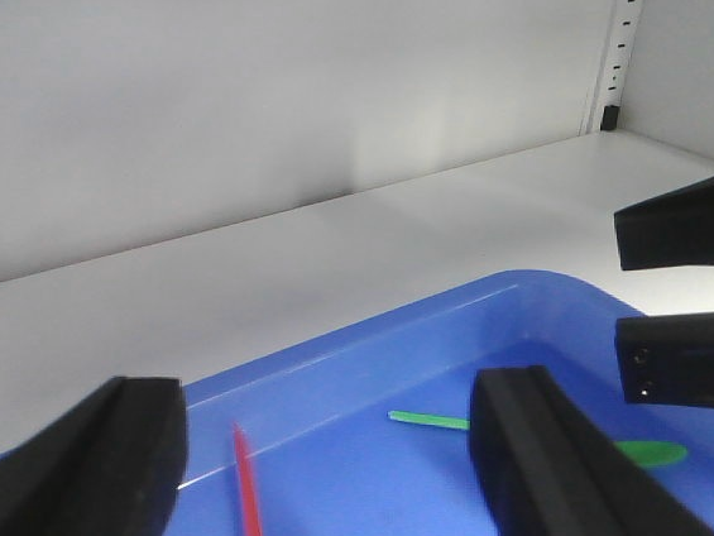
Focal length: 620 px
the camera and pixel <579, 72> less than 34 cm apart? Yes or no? No
